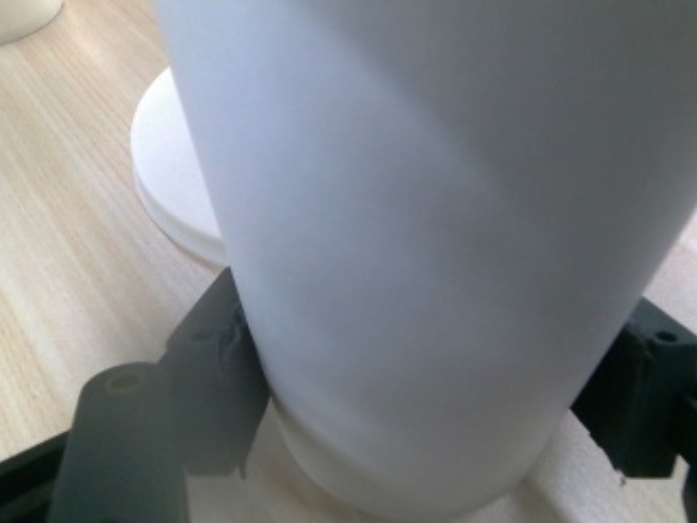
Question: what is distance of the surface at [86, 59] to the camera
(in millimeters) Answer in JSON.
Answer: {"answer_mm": 187}

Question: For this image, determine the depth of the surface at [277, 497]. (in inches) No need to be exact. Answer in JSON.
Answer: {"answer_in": 3}

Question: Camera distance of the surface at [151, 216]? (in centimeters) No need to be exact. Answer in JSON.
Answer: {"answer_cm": 14}

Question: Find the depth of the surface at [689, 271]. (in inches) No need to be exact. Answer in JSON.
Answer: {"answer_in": 5}

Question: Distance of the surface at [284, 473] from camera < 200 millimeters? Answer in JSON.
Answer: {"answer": true}

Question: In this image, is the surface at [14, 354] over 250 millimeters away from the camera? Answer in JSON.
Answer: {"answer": false}

